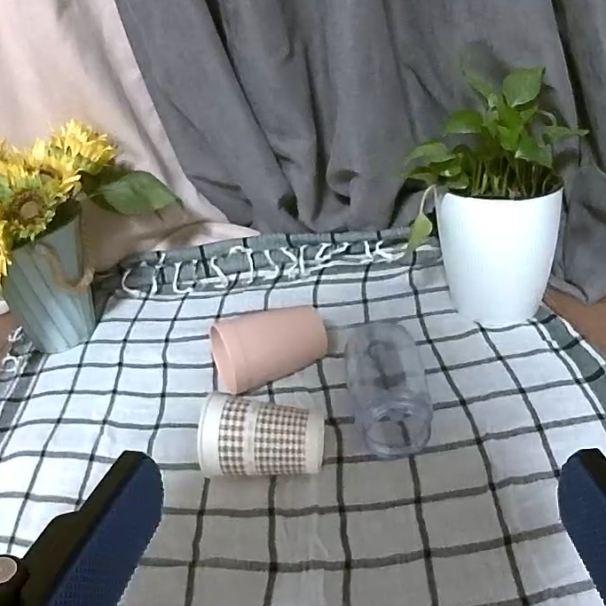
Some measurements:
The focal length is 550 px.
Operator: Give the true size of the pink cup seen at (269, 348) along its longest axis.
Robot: Looks like 12.4 centimetres.
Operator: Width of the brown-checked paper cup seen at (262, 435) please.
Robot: About 6.4 centimetres across.
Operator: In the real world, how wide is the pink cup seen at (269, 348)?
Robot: 7.0 centimetres
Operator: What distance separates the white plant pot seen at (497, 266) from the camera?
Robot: About 55.9 centimetres.
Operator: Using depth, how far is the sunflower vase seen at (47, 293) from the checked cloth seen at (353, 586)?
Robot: I'd say 49.4 centimetres.
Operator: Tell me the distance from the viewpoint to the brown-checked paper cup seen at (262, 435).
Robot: About 40.9 centimetres from the camera.
